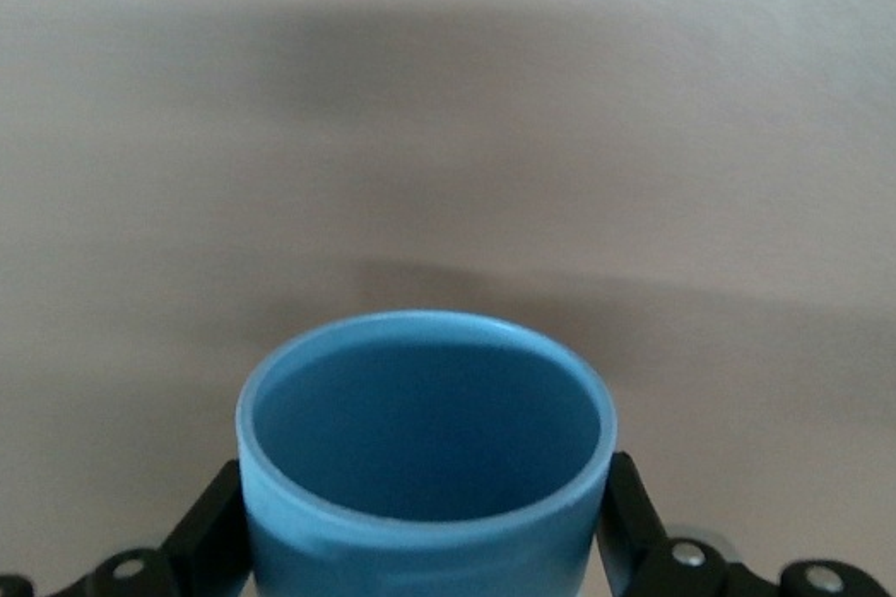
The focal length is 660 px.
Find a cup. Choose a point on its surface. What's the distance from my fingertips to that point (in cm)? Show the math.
Where the fingertips would meet: at (429, 474), depth ≈ 16.4 cm
Cup: at (428, 449), depth ≈ 17.1 cm
Ahead = object depth − fingertip depth = 17.1 − 16.4 = 0.7 cm
Right of the fingertips ≈ -0.1 cm
Down from the fingertips ≈ -0.4 cm
Distance = √(ahead² + right² + down²) = √(0.7² + (-0.1)² + (-0.4)²) = 0.8 cm
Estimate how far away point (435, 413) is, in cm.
16.8
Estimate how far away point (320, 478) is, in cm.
16.1
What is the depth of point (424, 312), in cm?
16.2
